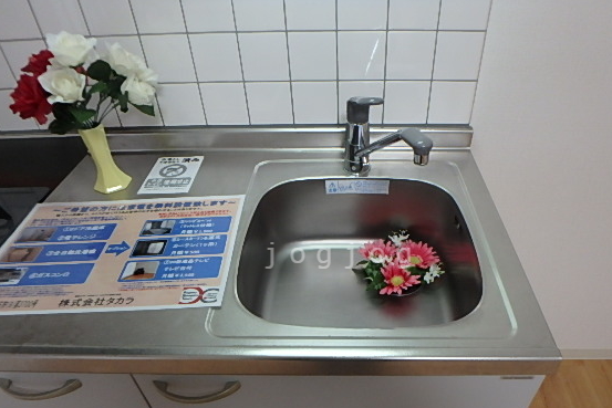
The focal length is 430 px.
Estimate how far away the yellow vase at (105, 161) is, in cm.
85.5
